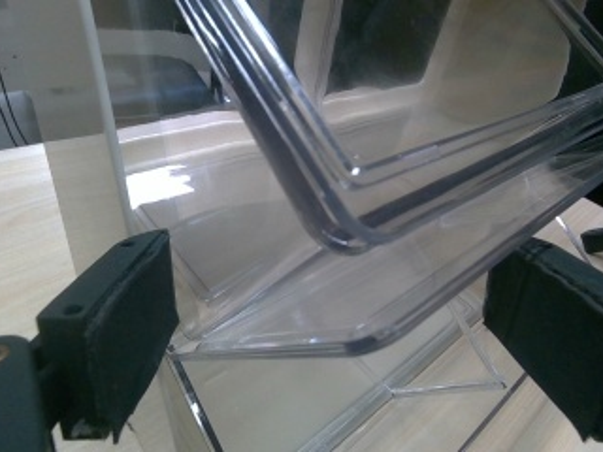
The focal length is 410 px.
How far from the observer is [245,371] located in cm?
25.3

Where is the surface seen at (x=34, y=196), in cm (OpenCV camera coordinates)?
(-22.7, -2.5, 33.9)

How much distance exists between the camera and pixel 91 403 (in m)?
0.06

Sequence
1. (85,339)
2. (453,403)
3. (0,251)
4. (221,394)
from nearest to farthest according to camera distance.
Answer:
(85,339)
(221,394)
(453,403)
(0,251)

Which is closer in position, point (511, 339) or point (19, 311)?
point (511, 339)

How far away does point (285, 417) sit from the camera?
23.6cm

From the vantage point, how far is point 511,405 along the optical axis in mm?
271

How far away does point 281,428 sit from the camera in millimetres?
231

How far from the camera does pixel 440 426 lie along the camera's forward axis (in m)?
0.25

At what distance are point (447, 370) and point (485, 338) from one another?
0.05 m

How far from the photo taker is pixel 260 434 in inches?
8.93

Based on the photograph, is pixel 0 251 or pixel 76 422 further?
pixel 0 251

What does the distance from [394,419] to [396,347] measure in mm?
52

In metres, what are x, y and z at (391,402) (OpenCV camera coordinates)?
(0.056, 0.110, 0.256)

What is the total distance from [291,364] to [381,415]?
63mm

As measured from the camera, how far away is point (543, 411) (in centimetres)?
27.2

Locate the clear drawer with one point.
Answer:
(417, 189)

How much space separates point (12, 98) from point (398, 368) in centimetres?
155.6
